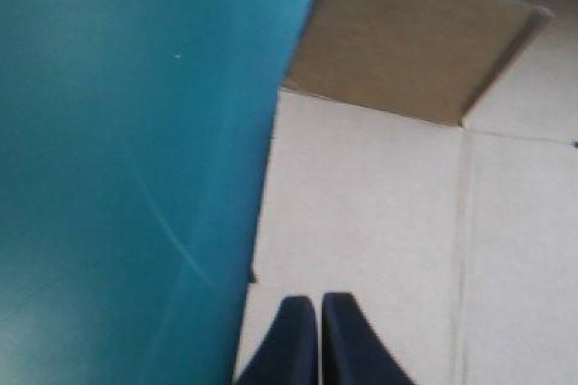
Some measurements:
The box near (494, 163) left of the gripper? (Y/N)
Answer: N.
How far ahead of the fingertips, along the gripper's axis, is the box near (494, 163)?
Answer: 20.5 cm.
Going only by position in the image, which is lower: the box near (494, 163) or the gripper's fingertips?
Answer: The gripper's fingertips.
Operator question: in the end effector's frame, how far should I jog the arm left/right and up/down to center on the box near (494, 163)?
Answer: Right 9.6 cm, then down 3.7 cm.
